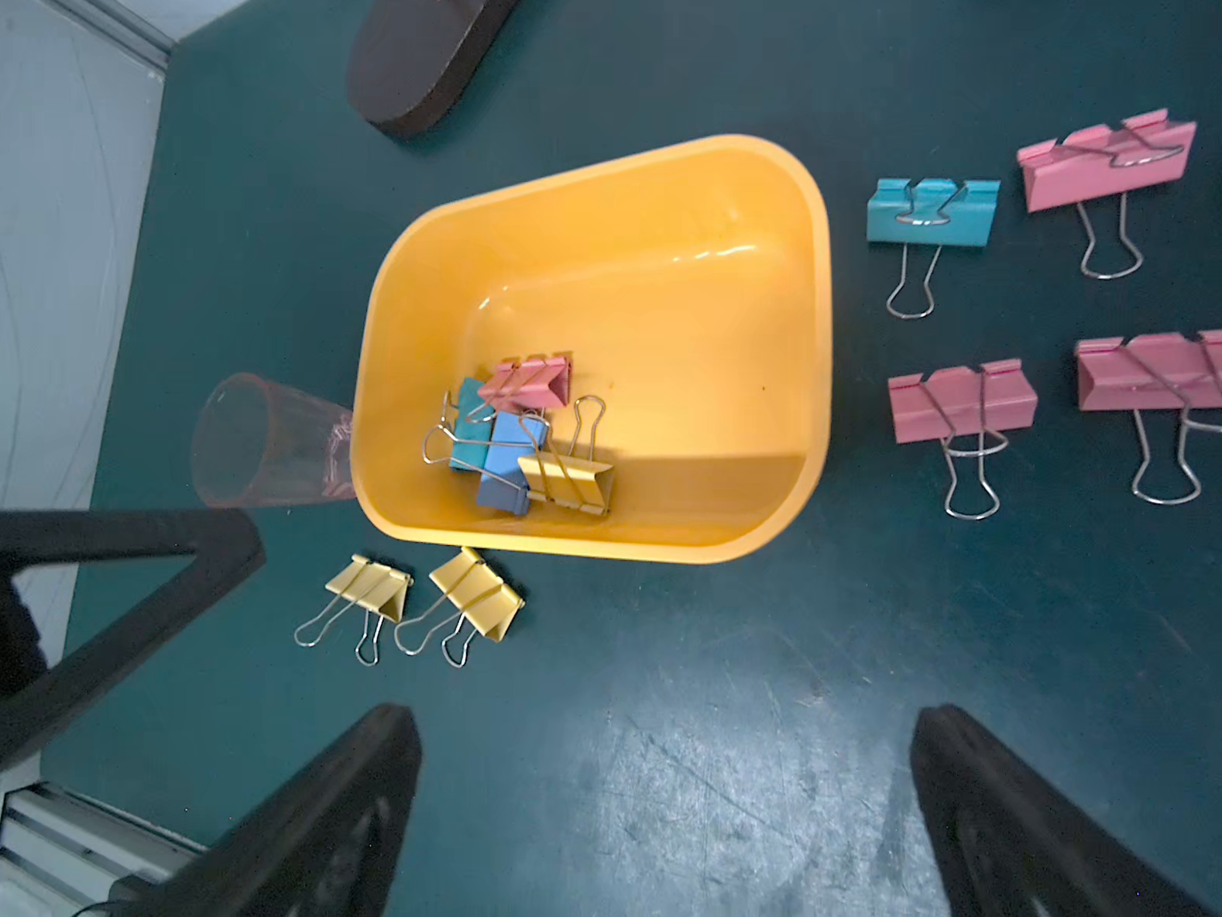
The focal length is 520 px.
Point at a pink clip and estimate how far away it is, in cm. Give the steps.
Pixel: (1075, 173)
Endpoints: (1101, 125), (1118, 192)
Size in pixels = √((1118 − 1101)² + (192 − 125)²) = 69 px
Actual size ≈ 2.9 cm
Depth = focal length × actual size / size in pixels = 520 × 2.9 / 69 = 21.9 cm
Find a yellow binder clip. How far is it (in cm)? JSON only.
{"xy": [569, 482], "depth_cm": 27.5}
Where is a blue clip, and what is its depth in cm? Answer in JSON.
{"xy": [502, 492], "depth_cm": 29.6}
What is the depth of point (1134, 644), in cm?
19.3
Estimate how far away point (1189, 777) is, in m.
0.181
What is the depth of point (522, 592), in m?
0.297
